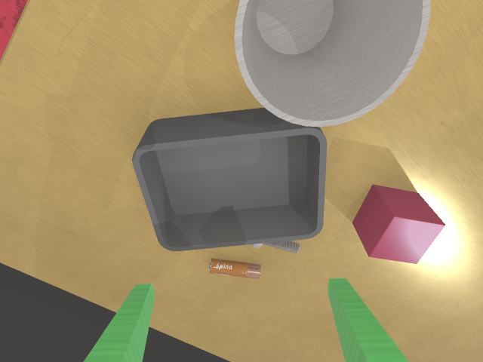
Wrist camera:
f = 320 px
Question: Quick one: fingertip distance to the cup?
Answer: 5.7 in

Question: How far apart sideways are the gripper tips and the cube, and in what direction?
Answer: right: 4.8 in

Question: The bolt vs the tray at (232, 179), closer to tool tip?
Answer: the tray

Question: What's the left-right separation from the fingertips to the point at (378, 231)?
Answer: right: 4.4 in

